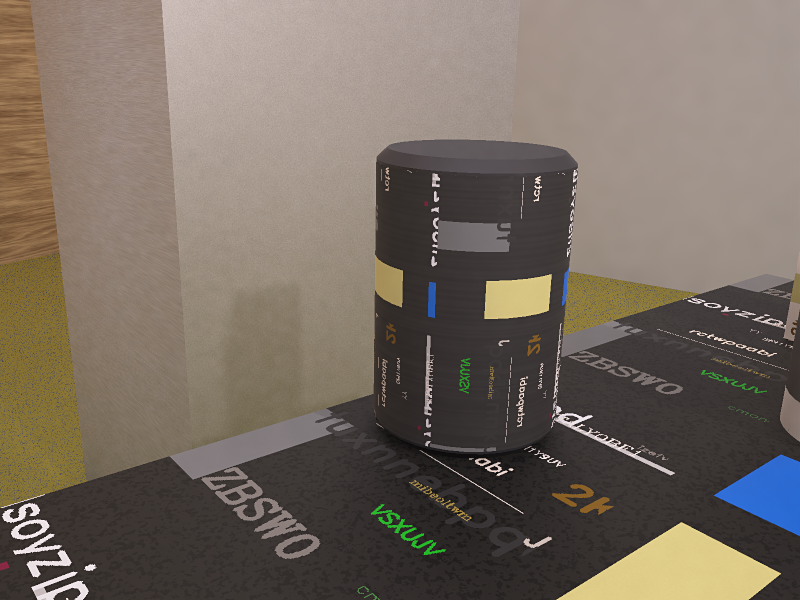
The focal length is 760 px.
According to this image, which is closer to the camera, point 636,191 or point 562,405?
point 562,405

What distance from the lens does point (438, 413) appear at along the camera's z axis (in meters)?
0.274

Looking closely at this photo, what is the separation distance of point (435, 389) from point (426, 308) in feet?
0.099

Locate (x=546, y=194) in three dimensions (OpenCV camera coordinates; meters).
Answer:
(0.049, -0.035, 0.255)

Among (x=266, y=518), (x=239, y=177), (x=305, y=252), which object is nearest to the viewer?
(x=266, y=518)

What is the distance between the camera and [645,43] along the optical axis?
255.2 centimetres

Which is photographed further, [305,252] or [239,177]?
[305,252]

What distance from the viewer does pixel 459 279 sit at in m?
0.258

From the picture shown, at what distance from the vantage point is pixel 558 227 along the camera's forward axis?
0.865 feet

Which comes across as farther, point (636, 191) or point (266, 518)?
point (636, 191)

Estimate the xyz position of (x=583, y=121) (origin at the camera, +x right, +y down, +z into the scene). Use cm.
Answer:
(66.0, -64.2, 273.1)

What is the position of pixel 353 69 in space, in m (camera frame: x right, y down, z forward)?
(-0.058, -0.289, 0.951)

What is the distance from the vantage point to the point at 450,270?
258 millimetres

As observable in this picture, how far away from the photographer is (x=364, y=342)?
1.074 metres

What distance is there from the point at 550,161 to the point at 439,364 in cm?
8.0

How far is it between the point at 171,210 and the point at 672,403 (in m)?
0.667

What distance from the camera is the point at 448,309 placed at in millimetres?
262

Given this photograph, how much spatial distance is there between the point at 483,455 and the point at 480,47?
0.899 meters

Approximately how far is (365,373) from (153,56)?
50.4 cm

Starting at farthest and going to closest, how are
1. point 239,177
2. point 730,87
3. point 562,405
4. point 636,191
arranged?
point 636,191 > point 730,87 > point 239,177 > point 562,405

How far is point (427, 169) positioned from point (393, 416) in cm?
9.5

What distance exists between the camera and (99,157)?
102.8 cm

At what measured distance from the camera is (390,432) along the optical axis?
0.954 feet
